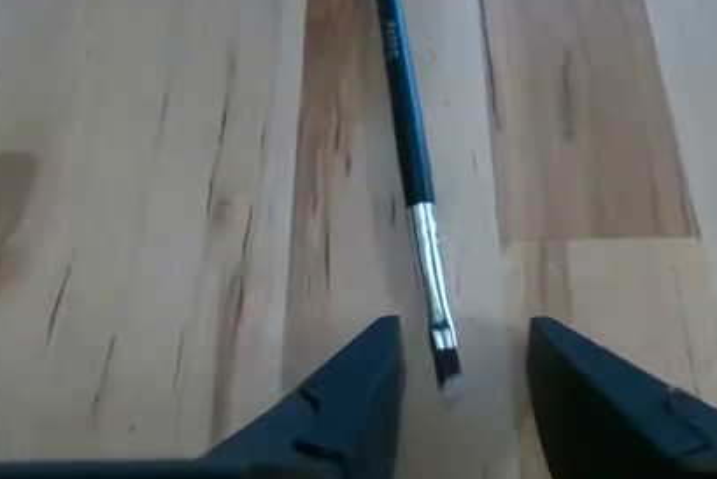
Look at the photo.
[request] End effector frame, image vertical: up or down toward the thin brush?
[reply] up
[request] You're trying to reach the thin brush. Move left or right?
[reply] left
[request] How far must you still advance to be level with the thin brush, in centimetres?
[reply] ~2.6 centimetres
